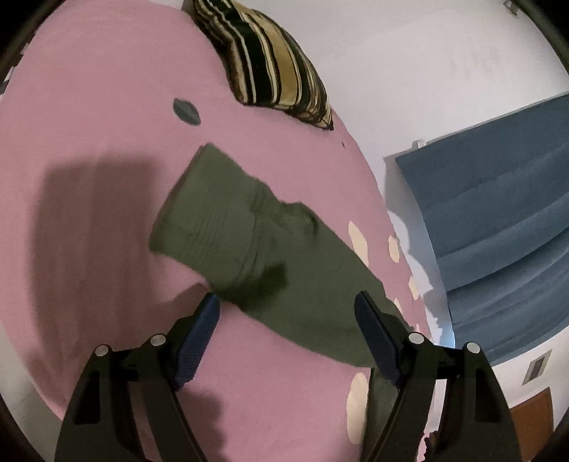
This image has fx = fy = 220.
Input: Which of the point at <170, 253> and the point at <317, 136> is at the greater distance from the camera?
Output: The point at <317, 136>.
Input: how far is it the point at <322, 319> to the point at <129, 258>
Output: 17.0 cm.
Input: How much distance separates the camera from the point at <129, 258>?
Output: 9.0 cm.
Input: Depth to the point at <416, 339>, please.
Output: 6.8 cm.
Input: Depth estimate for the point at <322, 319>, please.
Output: 19.6 cm.
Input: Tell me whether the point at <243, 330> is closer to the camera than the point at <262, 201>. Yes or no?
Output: Yes.
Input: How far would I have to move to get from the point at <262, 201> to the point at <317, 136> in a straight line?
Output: 36.1 cm.
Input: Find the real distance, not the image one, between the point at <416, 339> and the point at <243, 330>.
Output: 10.7 cm.
